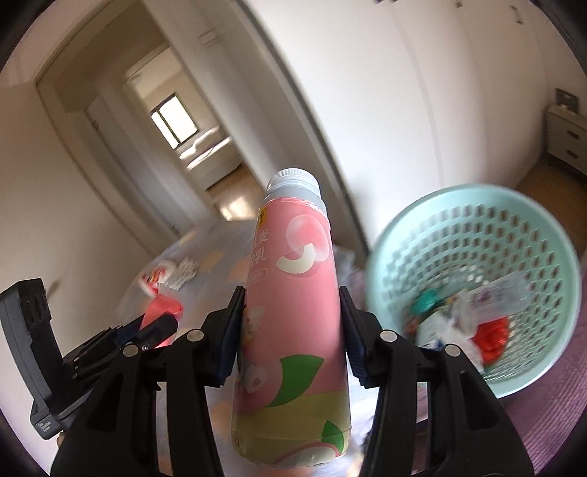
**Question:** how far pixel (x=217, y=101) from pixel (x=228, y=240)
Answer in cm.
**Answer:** 75.5 cm

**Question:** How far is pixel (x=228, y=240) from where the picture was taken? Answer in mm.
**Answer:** 394 mm

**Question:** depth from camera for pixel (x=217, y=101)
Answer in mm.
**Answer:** 810 mm

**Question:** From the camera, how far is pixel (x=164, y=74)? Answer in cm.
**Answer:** 288.4 cm

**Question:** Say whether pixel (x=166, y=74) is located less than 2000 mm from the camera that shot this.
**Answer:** no

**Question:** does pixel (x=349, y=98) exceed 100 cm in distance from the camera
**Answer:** no

